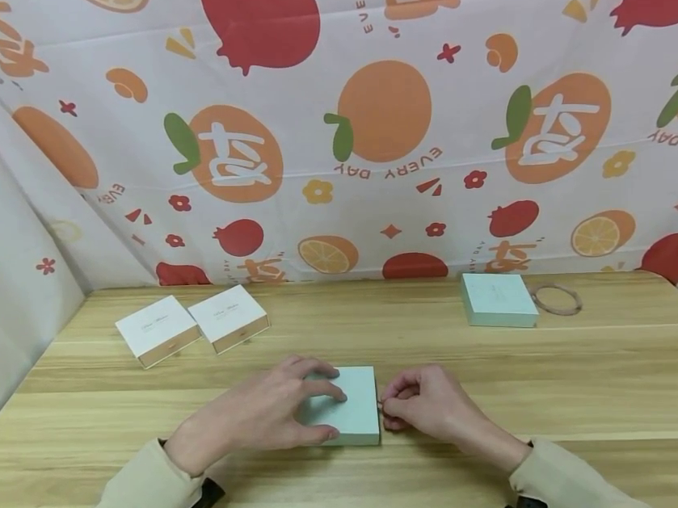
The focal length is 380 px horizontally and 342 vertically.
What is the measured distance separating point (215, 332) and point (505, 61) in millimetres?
519

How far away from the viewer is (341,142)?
46.7cm

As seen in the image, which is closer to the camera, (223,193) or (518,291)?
(223,193)

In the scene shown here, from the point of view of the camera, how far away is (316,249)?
612mm

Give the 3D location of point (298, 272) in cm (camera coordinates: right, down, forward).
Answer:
(-7.1, 3.7, 67.1)

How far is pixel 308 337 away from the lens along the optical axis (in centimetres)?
57.6

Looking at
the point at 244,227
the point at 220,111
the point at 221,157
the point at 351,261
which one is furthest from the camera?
the point at 351,261

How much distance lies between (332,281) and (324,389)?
0.278 metres

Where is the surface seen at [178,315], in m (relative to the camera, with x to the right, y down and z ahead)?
(-0.240, 0.102, 0.566)

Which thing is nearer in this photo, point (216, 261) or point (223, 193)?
point (223, 193)

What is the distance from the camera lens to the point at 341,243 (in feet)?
1.981

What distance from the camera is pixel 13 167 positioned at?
471 millimetres

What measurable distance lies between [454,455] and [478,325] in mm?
219

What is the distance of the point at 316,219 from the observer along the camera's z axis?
568mm

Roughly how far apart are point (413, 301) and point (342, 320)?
12.6cm

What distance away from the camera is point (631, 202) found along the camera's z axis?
58.6cm

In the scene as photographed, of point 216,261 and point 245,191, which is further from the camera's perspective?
point 216,261

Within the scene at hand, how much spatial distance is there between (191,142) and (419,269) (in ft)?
1.377

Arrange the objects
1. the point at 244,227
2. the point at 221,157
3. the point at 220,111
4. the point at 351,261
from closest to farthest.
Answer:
the point at 220,111 < the point at 221,157 < the point at 244,227 < the point at 351,261

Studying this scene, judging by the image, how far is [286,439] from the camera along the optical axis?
0.385 meters

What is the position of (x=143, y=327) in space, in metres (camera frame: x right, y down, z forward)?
(-0.285, 0.118, 0.549)

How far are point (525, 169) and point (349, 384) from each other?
38.8 cm

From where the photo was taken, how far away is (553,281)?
0.653m
